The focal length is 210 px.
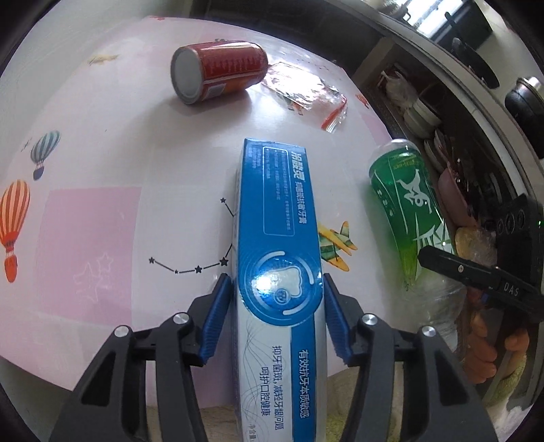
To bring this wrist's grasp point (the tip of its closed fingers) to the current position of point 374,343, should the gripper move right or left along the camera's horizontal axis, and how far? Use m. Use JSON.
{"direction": "right", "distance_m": 0.038}

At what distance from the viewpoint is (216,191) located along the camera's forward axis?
0.480ft

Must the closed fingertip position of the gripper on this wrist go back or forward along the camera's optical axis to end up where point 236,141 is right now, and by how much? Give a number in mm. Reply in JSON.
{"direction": "forward", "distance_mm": 41}

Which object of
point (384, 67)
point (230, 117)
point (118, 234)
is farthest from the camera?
point (384, 67)

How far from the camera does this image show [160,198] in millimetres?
129

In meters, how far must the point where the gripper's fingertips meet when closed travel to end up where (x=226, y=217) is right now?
0.055

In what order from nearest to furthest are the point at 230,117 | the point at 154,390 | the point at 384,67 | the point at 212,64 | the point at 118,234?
the point at 154,390 → the point at 118,234 → the point at 212,64 → the point at 230,117 → the point at 384,67

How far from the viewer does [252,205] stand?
0.115 metres

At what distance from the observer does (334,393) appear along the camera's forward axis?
12.0cm

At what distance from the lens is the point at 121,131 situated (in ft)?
0.437

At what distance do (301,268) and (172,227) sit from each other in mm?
85

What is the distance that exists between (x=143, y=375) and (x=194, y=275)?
0.070 m

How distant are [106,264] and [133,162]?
0.260 ft

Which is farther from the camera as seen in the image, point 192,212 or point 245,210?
point 192,212

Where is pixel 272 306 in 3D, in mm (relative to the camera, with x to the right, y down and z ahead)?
(0, 36, 93)

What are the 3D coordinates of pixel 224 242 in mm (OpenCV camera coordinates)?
(-31, 9, 134)

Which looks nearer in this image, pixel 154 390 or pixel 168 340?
pixel 168 340

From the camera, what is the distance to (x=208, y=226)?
135 mm

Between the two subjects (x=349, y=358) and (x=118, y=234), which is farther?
(x=118, y=234)

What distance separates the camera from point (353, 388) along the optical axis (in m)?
0.126

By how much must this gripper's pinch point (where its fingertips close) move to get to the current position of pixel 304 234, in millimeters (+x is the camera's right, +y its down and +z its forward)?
(18, -32, -17)

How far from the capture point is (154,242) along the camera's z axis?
11.7 centimetres

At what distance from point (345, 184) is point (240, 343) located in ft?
0.581

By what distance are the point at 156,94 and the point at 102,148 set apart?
0.285 ft

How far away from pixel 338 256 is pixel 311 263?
0.066m

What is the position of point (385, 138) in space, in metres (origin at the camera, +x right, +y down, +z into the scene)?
(0.194, -0.155, 0.296)

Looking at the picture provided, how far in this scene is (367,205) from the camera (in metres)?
0.202
